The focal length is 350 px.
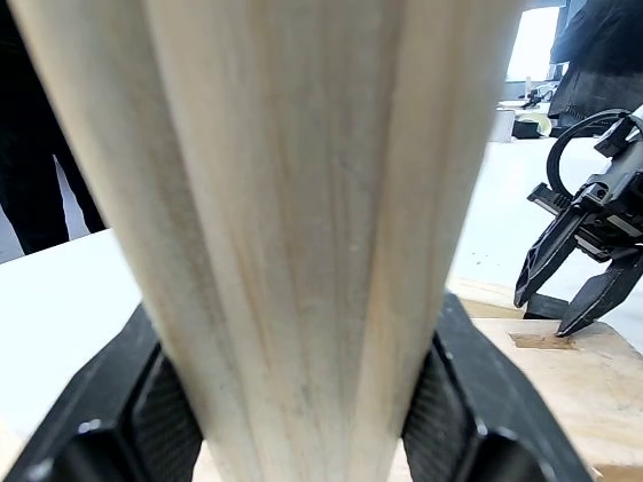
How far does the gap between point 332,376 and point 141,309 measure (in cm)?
4.0

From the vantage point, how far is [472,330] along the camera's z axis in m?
0.065

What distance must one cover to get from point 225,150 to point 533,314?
0.289 m

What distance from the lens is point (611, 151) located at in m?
0.259

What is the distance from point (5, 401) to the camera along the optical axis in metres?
0.207

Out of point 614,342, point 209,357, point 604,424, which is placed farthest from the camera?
point 614,342

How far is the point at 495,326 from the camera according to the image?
0.820 feet

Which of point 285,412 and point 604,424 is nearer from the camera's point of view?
point 285,412

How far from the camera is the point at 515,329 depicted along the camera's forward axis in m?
0.245

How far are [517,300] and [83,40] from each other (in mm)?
269

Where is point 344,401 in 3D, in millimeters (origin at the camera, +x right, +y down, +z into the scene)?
(4, 29, 61)

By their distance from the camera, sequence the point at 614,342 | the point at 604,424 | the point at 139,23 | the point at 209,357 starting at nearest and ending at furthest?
the point at 139,23
the point at 209,357
the point at 604,424
the point at 614,342

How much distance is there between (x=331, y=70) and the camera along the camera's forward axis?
0.121 ft

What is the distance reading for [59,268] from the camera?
37.6 centimetres

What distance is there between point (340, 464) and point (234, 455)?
0.022 metres

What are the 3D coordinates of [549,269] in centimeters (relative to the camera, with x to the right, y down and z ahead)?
(15.1, 1.9, 23.6)

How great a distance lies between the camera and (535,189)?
26.7cm

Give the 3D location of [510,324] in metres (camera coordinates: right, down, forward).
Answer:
(0.135, 0.060, 0.251)

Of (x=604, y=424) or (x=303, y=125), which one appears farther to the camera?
(x=604, y=424)

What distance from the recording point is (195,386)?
0.197ft

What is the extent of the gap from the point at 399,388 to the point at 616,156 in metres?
0.290

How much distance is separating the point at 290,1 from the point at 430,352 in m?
0.055

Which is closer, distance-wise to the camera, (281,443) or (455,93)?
(455,93)
